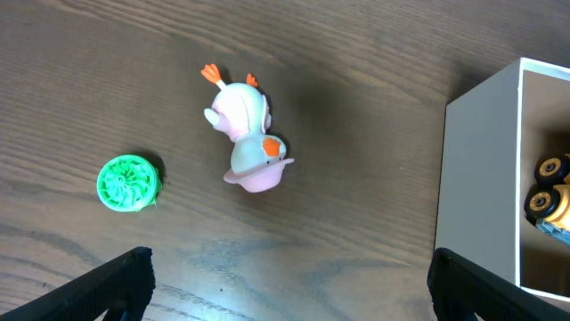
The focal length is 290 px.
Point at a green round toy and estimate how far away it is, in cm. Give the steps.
Pixel: (129, 182)
Endpoints: (129, 154), (129, 211)
Size in the image = 211 - 154 = 57 px
True size ≈ 5.2 cm
Distance from the camera = focal length · true size / size in the image = 290 · 5.2 / 57 = 26.5 cm
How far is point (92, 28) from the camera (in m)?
0.318
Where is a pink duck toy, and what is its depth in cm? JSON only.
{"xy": [248, 146], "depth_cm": 25.4}
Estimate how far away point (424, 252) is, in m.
0.298
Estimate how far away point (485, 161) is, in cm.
25.4
